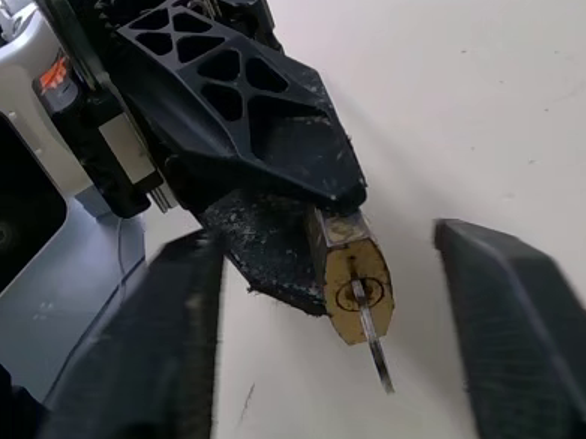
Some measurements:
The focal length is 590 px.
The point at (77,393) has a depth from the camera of 2.7 in.
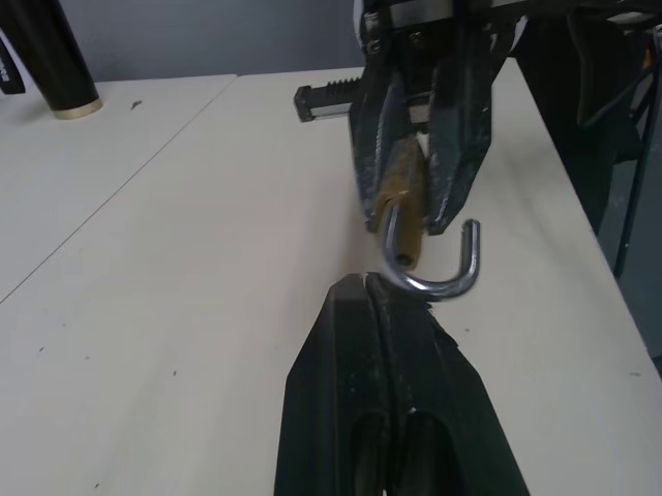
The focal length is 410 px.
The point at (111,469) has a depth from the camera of 6.8 in.
